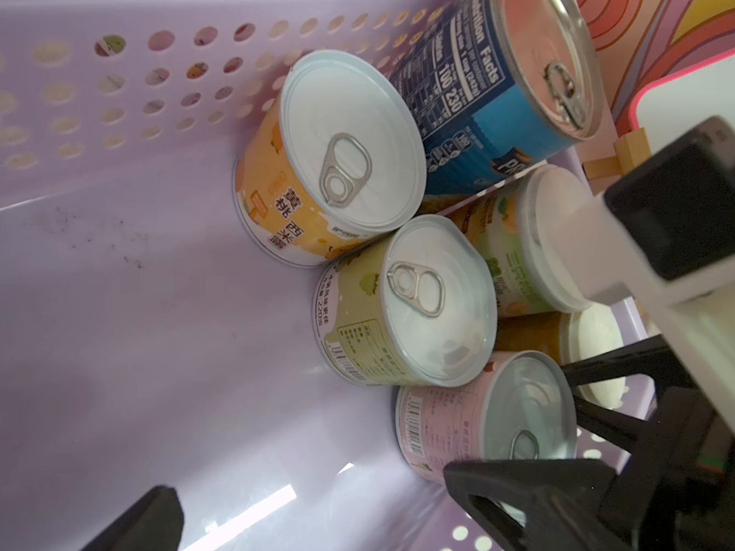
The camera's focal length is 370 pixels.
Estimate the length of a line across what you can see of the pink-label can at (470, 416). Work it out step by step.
Physical size ≈ 9.2 cm
Endpoints: (397, 432), (571, 396)
Size in pixels = √((571 - 397)² + (432 - 396)²) = 178 px
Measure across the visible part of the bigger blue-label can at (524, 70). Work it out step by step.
Physical size ≈ 10.0 cm
Endpoints: (408, 106), (593, 49)
Size in pixels = √((593 - 408)² + (106 - 49)²) = 194 px
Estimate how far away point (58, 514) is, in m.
0.130
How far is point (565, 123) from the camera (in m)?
0.161
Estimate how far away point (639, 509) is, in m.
0.111
